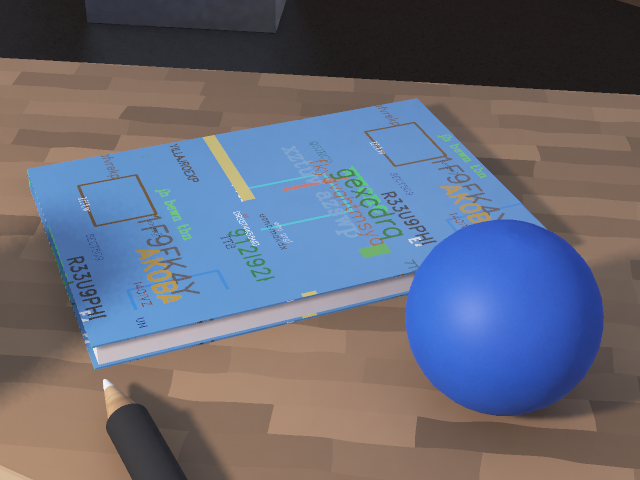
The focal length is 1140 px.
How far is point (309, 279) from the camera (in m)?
0.475
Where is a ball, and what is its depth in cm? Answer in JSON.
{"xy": [504, 317], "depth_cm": 38.3}
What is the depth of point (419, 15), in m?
3.002
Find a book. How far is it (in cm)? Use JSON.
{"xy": [257, 225], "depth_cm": 50.7}
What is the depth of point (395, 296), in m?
0.485
